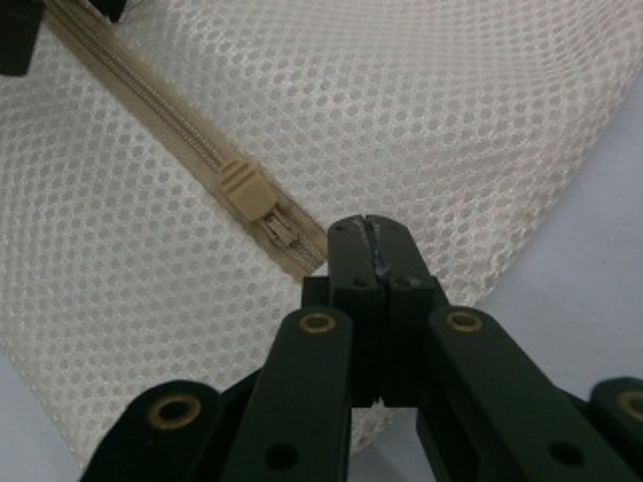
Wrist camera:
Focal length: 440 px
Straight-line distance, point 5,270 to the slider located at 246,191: 7cm.
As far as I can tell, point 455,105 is 10cm from the camera.
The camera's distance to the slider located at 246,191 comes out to 11cm.
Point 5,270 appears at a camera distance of 12cm.
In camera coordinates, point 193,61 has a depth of 13cm.
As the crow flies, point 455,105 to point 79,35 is 12cm.
